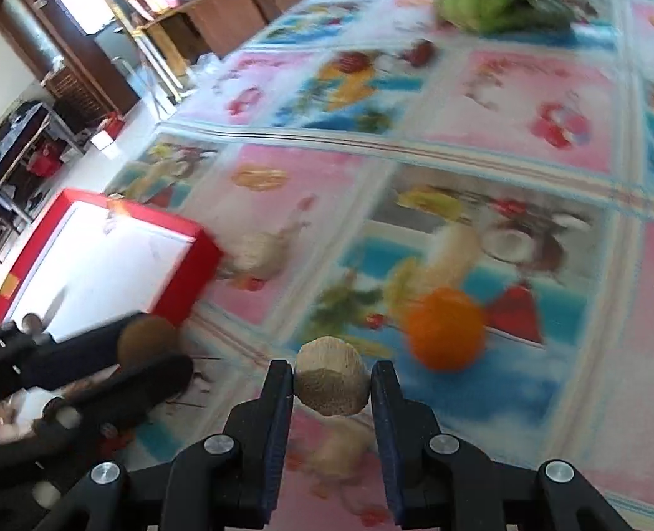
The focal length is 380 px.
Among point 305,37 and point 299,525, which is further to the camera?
point 305,37

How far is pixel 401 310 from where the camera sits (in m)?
0.172

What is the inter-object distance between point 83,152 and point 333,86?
3820 millimetres

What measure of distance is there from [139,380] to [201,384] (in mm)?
93

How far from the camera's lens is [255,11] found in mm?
1202

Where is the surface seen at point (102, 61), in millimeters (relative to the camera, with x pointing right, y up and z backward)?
(-2097, 1915, -2774)

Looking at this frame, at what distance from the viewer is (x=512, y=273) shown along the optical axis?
15.9 cm

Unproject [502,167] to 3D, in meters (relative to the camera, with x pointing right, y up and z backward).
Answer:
(0.097, 0.055, -0.192)

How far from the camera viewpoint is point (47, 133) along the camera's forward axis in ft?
10.320

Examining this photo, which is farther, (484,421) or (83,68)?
(83,68)

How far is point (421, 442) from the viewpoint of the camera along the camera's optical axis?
0.078 meters

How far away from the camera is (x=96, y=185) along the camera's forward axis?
242.3 cm

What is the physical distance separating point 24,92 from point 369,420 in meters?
5.330

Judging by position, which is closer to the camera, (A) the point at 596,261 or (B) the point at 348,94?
(A) the point at 596,261

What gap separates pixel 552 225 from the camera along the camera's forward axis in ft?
0.532

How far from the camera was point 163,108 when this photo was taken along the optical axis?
6.898ft

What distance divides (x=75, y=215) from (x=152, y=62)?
6.375ft
